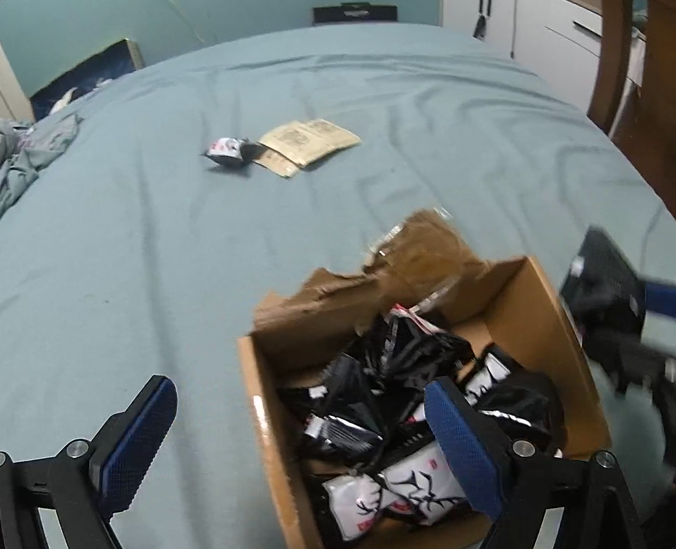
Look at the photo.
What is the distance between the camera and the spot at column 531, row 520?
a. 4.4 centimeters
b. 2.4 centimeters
a
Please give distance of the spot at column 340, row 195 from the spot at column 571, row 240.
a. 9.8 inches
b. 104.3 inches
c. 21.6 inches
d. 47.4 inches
a
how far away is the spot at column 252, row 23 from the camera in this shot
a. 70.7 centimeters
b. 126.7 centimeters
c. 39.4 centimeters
b
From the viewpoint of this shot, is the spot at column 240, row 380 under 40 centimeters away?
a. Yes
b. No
a
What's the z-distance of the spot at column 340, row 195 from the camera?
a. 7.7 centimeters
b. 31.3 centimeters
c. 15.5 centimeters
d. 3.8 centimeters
b
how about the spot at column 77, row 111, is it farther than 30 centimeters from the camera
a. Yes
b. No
a
